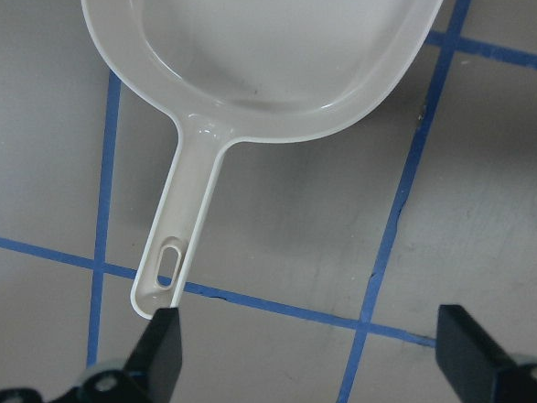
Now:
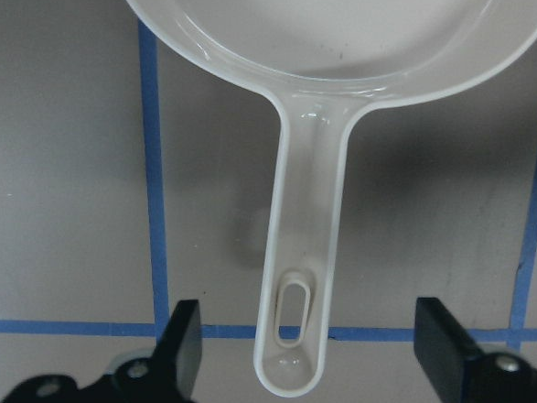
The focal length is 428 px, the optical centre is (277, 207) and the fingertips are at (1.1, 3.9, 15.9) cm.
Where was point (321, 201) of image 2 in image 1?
[196, 197]
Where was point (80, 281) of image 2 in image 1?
[44, 217]
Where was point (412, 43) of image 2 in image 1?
[309, 93]
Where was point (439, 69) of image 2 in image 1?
[322, 116]
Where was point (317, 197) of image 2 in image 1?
[195, 193]
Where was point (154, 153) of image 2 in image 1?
[110, 133]
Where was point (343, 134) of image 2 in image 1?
[218, 154]
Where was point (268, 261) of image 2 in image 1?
[153, 227]
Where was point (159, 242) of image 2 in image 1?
[105, 200]
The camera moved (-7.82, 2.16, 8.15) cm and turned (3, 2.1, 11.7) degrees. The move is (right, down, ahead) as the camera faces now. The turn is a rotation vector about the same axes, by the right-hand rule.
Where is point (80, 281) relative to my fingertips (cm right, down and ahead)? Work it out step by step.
In image 1: (44, 217)
Lens distortion: small
Corrected for the turn = (44, 217) rotated by (-3, -2.1, -11.7) degrees = (31, 290)
Disparity in x = 31 - 80 = -49 px
Pixels from centre = 31 - 277 = -246 px
Depth = (focal length · move right - pixels from centre · move ahead) / disparity = (428 · (-7.82) - (-246) · 8.15) / (-49) = (-3346.96 - (-2004.9)) / (-49) = -1342.06 / (-49) = 27.4 cm
Right of the camera = (x - centre x) · depth / focal length = (80 - 277) · 27.4 / 428 = -12.6 cm
Down from the camera = (y - centre y) · depth / focal length = (281 - 207) · 27.4 / 428 = 4.7 cm
Offset = (right, down, depth) - fingertips = (-12.6, 4.7, 27.4) - (1.1, 3.9, 15.9) = (-13.7, 0.8, 11.5) cm
If I closed now, would that point be between the fingertips? no
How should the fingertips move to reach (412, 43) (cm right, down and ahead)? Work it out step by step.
In image 1: (309, 93)
Lens distortion: small
Corrected for the turn = (309, 93) rotated by (-3, -2.1, -11.7) degrees = (272, 114)
Disparity in x = 272 - 412 = -140 px
Pixels from centre = 272 - 277 = -5 px
Depth = (focal length · move right - pixels from centre · move ahead) / disparity = (428 · (-7.82) - (-5) · 8.15) / (-140) = (-3346.96 - (-40.75)) / (-140) = -3306.21 / (-140) = 23.6 cm
Right of the camera = (x - centre x) · depth / focal length = (412 - 277) · 23.6 / 428 = 7.4 cm
Down from the camera = (y - centre y) · depth / focal length = (43 - 207) · 23.6 / 428 = -9.0 cm
Offset = (right, down, depth) - fingertips = (7.4, -9.0, 23.6) - (1.1, 3.9, 15.9) = (6.3, -12.9, 7.7) cm
If I closed now, would that point be between the fingertips? no
